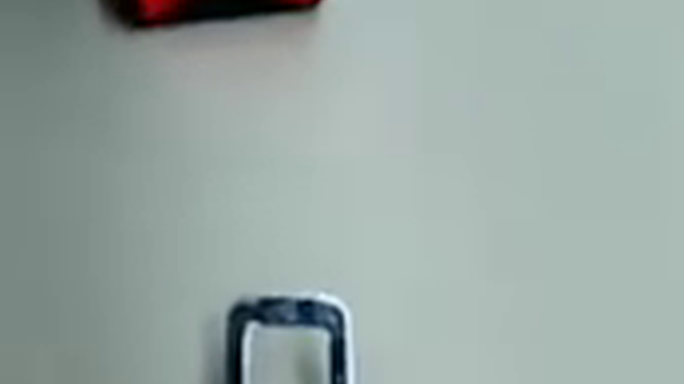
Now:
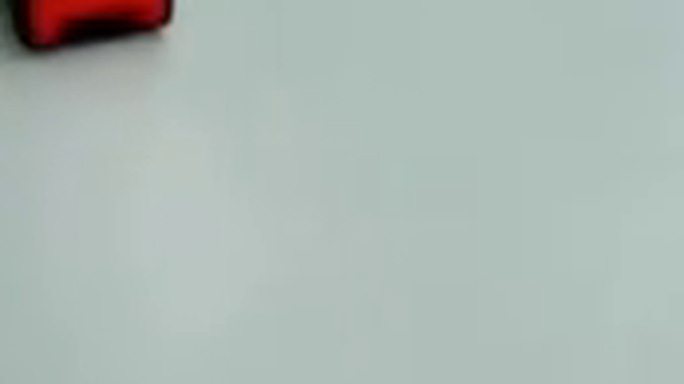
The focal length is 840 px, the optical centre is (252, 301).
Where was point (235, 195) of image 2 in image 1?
[371, 251]
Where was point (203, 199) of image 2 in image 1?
[328, 252]
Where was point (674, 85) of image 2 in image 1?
out of view
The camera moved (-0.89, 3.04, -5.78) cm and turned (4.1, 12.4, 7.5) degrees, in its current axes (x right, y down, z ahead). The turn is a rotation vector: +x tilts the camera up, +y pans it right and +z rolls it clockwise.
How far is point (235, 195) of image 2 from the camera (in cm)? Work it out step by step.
Same point in image 1: (371, 251)
Lens distortion: small
With the camera's turn undone = (371, 251) rotated by (-4.1, -12.4, -7.5) degrees = (185, 308)
Disparity in y = 308 - 195 = 113 px
Pixels from centre = 308 - 301 = 7 px
Depth = (focal length * move down - pixels from centre * move ahead) / disparity = (840 * 3.04 - 7 * (-5.78)) / 113 = (2553.6 - (-40.46)) / 113 = 2594.06 / 113 = 23.0 cm
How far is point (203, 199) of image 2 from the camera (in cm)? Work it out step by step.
Same point in image 1: (328, 252)
Lens distortion: small
With the camera's turn undone = (328, 252) rotated by (-4.1, -12.4, -7.5) degrees = (143, 315)
Disparity in y = 315 - 199 = 116 px
Pixels from centre = 315 - 301 = 14 px
Depth = (focal length * move down - pixels from centre * move ahead) / disparity = (840 * 3.04 - 14 * (-5.78)) / 116 = (2553.6 - (-80.92)) / 116 = 2634.52 / 116 = 22.7 cm
